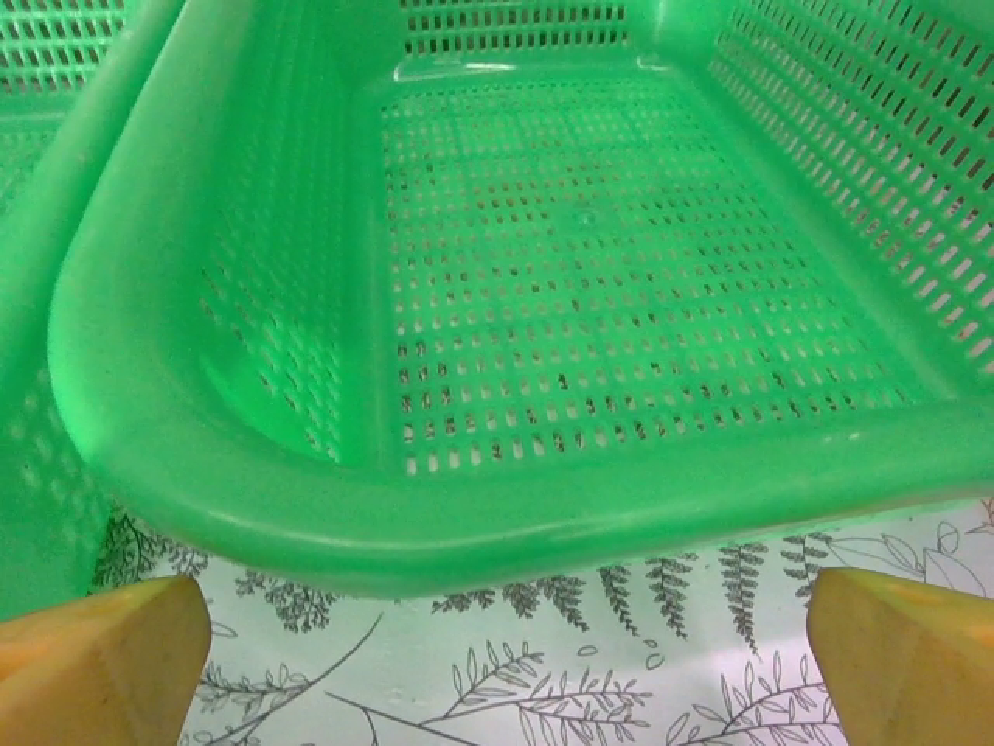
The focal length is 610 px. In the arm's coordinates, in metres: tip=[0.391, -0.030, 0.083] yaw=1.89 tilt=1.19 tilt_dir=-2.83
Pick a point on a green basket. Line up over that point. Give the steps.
Green basket: pixel (451, 294)
Where the gripper would land: (509, 603)
Offset right in the picture ≈ -0.018 m
Offset up in the picture ≈ 0.146 m
Picture right, in the arm's axes = (cos(yaw), sin(yaw)) = (cos(1.89), sin(1.89)) = (-0.314, 0.949)
Picture up, in the arm's axes = (-sin(yaw), cos(yaw)) = (-0.949, -0.314)
Move = offset right * picture right + offset up * picture up = -0.018 * (-0.314, 0.949) + 0.146 * (-0.949, -0.314) = (-0.133, -0.063) m
New position = tip + move = (0.391, -0.030) + (-0.133, -0.063) = (0.258, -0.093) m
Distance to move = sqrt((-0.133)^2 + (-0.063)^2) = 0.147 m
Lined up to begin with (within 0.02 m)? 0.147 >= 0.02, so no
